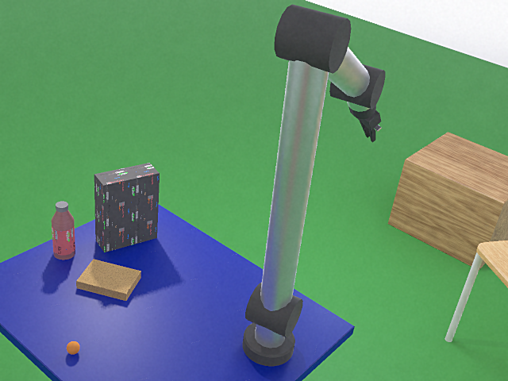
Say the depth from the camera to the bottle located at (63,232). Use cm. 161 centimeters.
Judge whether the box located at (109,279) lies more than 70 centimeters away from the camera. yep
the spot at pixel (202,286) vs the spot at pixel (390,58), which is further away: The spot at pixel (390,58), by depth.
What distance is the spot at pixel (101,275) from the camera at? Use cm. About 159 centimeters.
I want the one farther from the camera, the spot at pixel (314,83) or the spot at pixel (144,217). The spot at pixel (144,217) is further.
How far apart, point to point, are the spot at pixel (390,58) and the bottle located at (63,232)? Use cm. roughly 419 centimeters
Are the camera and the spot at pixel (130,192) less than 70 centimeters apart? nope
